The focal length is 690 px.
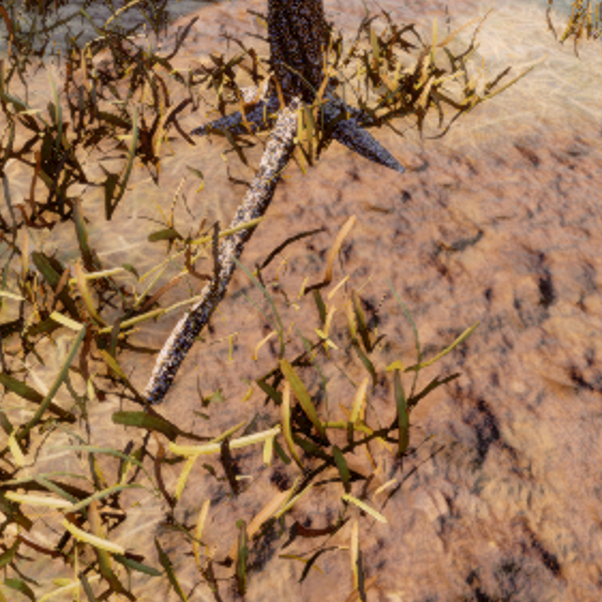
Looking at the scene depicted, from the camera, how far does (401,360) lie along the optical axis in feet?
8.03

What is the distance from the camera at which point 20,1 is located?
4233 millimetres

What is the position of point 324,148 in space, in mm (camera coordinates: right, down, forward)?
(119, -752, 3273)

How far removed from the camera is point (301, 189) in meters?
3.11

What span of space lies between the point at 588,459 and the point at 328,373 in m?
0.85

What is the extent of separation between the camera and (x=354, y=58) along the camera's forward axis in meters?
4.05

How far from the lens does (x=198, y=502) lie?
6.79ft

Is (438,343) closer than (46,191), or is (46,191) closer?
(438,343)

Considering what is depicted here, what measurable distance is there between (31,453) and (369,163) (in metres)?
1.90

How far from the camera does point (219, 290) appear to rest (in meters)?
2.57

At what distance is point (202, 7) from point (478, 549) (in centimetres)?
380

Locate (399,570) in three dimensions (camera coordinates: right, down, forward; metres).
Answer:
(0.27, 0.67, 1.97)

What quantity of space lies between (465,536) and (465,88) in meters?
2.48

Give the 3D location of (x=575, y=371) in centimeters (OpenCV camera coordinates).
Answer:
(97, 23, 243)

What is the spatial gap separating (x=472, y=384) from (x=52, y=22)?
335cm

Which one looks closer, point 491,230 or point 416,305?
point 416,305

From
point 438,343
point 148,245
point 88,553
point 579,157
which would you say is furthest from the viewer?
point 579,157

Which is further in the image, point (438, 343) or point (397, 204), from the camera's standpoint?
point (397, 204)

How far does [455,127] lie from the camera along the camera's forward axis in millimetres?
3533

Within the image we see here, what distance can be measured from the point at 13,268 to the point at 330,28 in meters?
2.41

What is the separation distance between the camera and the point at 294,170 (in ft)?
10.5

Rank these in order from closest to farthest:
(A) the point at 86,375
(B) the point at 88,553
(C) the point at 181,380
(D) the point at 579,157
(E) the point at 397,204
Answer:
(B) the point at 88,553 < (A) the point at 86,375 < (C) the point at 181,380 < (E) the point at 397,204 < (D) the point at 579,157

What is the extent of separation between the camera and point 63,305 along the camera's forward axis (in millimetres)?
2354
